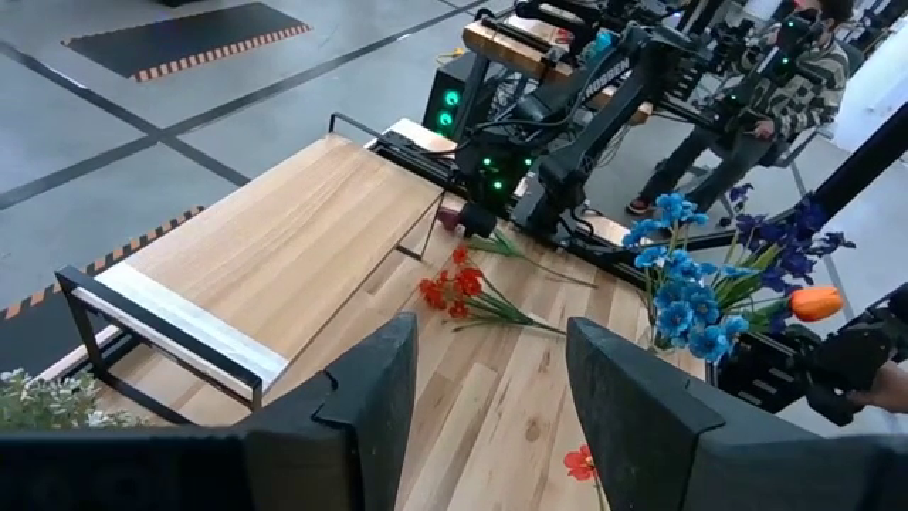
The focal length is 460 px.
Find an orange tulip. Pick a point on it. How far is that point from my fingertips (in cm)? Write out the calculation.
Where the fingertips would meet: at (499, 339), depth ≈ 11.0 cm
Orange tulip: at (815, 303), depth ≈ 46.1 cm
Ahead = object depth - fingertip depth = 46.1 - 11.0 = 35.1 cm
Right of the fingertips ≈ 35.3 cm
Down from the fingertips ≈ 2.5 cm
Straight-line distance = √(ahead² + right² + down²) = √(35.1² + 35.3² + 2.5²) = 49.8 cm
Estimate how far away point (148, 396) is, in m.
0.49
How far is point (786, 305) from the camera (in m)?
0.48
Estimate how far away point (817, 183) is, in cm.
403.1
